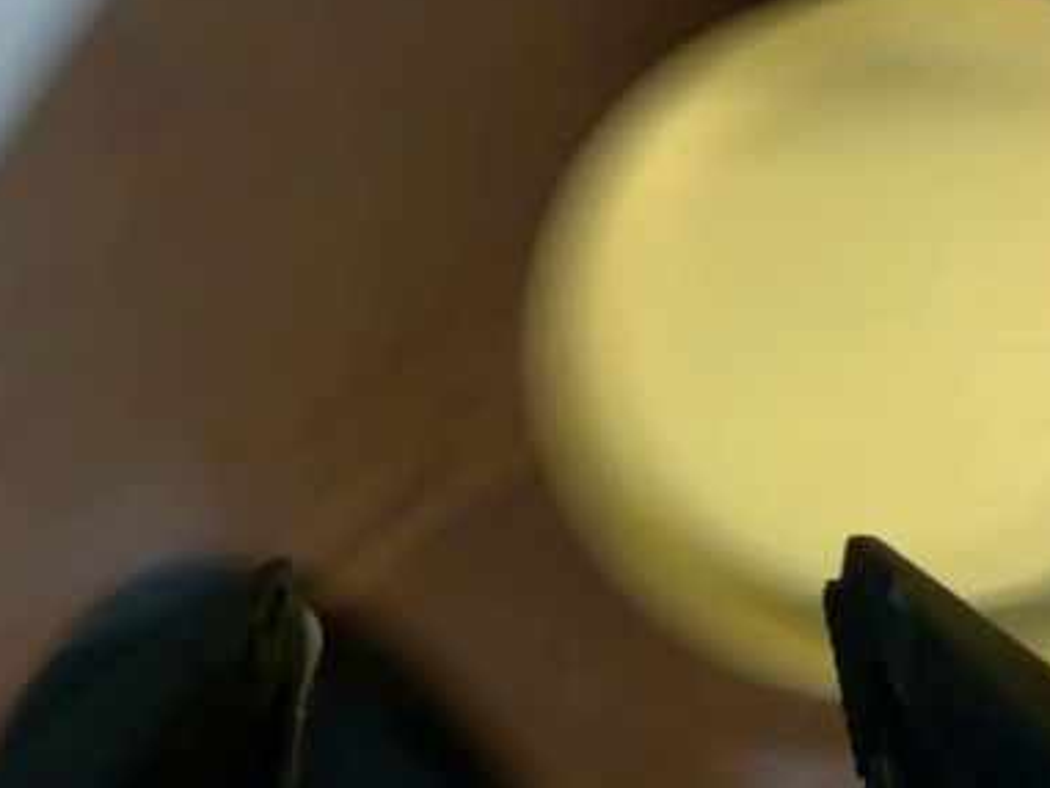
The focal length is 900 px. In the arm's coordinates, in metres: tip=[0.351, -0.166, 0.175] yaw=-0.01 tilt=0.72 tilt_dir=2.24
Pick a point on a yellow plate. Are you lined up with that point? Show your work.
Yellow plate: pixel (946, 301)
Spot straight below the gripper: (854, 481)
Gap right in the image ≈ 0.026 m
Gap up in the image ≈ 0.049 m
Image right, in the arm's axes = (cos(yaw), sin(yaw)) = (cos(-0.01), sin(-0.01)) = (1.000, -0.010)
Image up, in the arm's axes = (-sin(yaw), cos(yaw)) = (0.010, 1.000)
Move = gap right × image right + gap up × image up = 0.026 × (1.000, -0.010) + 0.049 × (0.010, 1.000) = (0.026, 0.049) m
Target = tip + move = (0.351, -0.166) + (0.026, 0.049) = (0.377, -0.117) m
Distance to move = √(0.026² + 0.049²) = 0.055 m
Lined up (within 0.02 m)? 0.055 ≥ 0.02, so no
